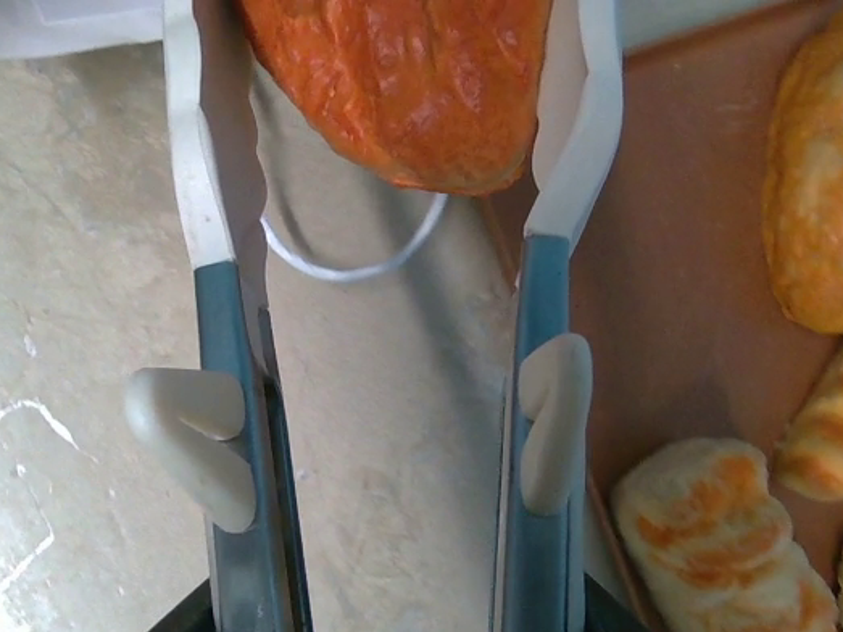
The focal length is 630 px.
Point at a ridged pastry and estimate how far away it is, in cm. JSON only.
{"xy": [739, 595], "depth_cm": 23.8}
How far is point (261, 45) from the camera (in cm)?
11.5
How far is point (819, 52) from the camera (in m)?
0.276
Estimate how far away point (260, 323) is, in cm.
9.1
